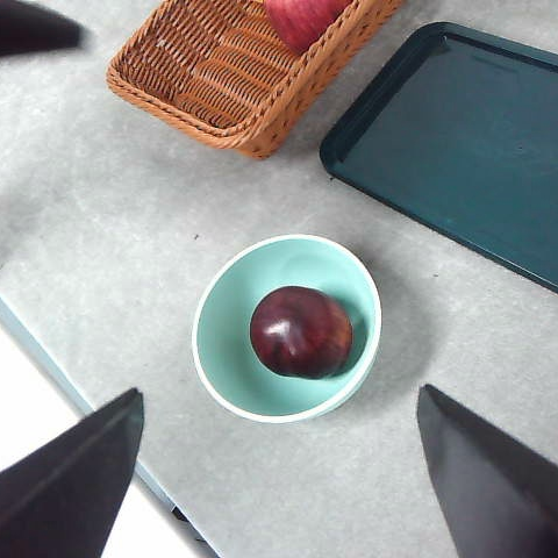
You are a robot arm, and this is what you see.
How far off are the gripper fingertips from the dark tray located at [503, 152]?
31.8 cm

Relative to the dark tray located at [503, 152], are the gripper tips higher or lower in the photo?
lower

